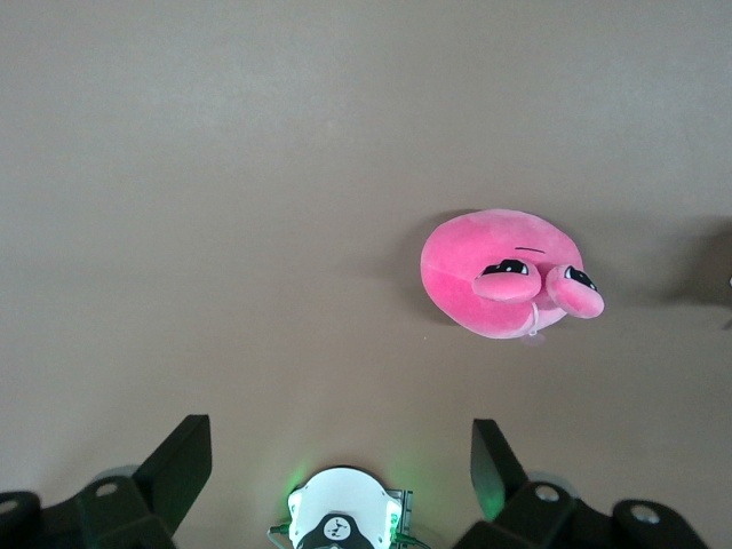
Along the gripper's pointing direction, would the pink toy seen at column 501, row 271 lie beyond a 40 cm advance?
no
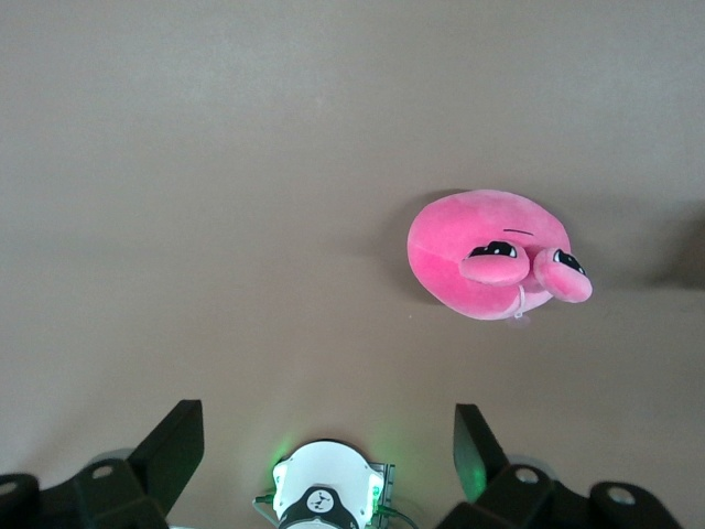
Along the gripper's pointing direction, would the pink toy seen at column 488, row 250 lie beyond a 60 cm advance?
no
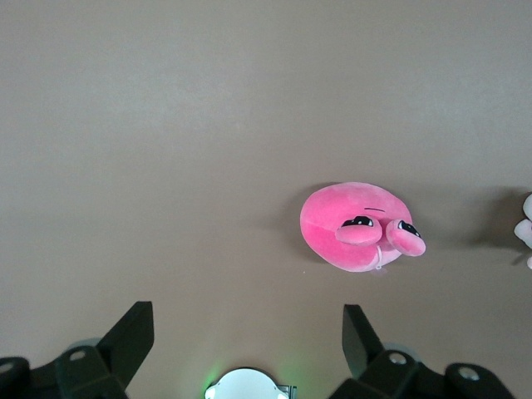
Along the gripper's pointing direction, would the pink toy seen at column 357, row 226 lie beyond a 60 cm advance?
no
